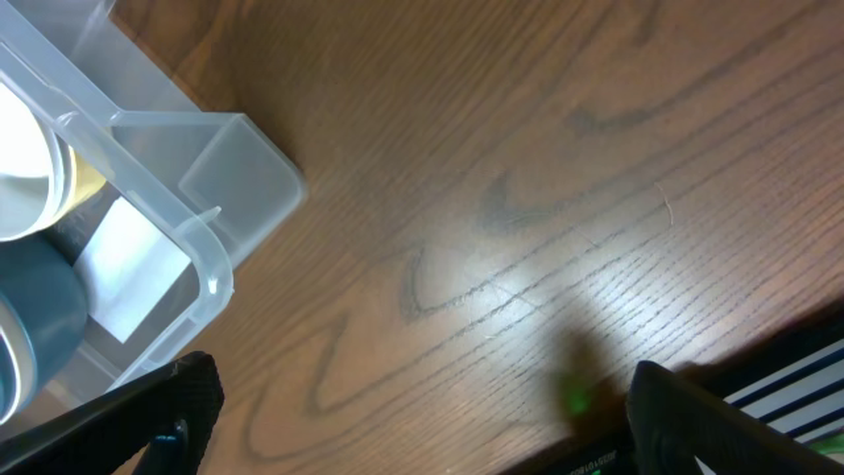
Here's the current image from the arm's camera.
Q1. Side of the container at (x=198, y=172) with respect to the end effector: left or right?
A1. Left

Q2. right shift needed to reach the blue bowl at (x=27, y=329)?
A2. No

Q3. Give me the range from the camera to the blue bowl at (x=27, y=329).
A3. About 280mm

Q4. How far away does the container at (x=198, y=172) sit from the point where this was shot?
A4. About 297mm

